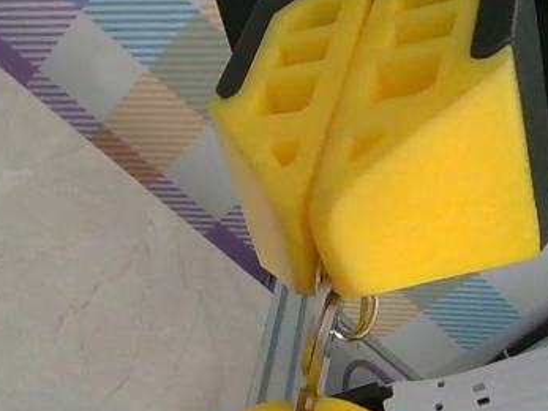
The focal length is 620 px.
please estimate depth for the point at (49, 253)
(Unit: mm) 517 mm.
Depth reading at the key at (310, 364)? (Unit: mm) 89 mm.
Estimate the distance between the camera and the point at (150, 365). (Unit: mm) 517 mm.
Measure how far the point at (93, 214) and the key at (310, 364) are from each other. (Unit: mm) 525 mm.
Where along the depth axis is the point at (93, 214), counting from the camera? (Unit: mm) 584 mm.
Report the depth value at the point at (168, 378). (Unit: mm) 522 mm.
